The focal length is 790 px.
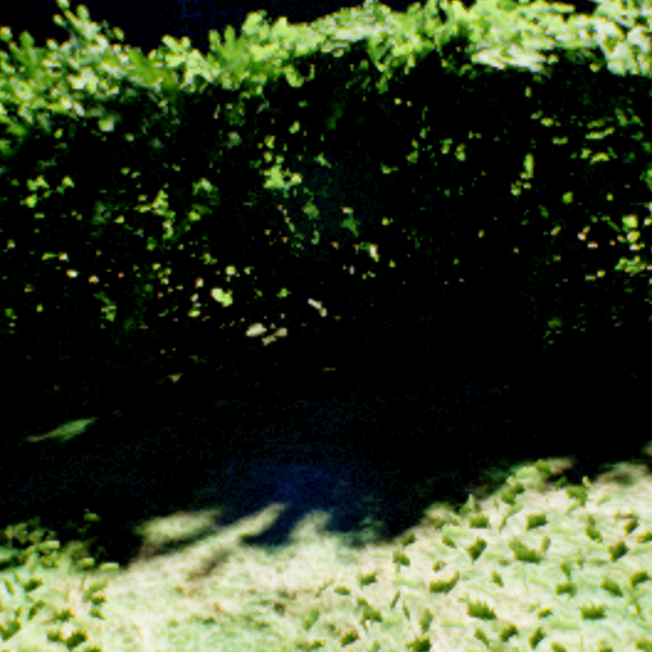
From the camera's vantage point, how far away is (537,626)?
305 centimetres

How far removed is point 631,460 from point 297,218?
2.66 meters

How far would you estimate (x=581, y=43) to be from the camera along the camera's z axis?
16.1ft

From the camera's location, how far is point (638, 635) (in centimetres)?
292

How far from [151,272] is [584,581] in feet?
11.3

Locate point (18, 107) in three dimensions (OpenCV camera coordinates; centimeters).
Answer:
(-206, -145, 529)

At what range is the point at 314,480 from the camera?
4261 mm

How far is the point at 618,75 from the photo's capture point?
4891mm

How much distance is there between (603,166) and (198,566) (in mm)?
3591

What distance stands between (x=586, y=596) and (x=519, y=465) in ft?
3.53

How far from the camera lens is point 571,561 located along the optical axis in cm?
324

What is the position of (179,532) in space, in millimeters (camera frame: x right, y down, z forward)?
(-748, 1052, 3982)

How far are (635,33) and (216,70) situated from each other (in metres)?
2.57

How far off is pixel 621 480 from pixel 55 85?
4099 mm

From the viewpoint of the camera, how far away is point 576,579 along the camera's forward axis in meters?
3.26

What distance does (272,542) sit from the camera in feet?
12.4

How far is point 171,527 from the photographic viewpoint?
4029 mm

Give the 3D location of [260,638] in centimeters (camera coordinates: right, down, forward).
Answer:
(-27, 131, 326)
